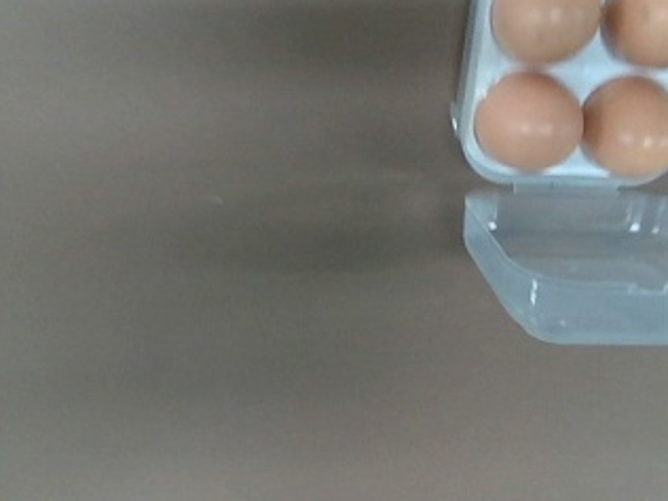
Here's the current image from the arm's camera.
Is the box near (595, 64) or the point at (113, 472) the nearer one? -> box near (595, 64)
Depth to the point at (7, 370), please. Use millimetres. Just the number. -> 427
What's the range from the camera to the point at (7, 229)? Use millimetres. Just the number. -> 391
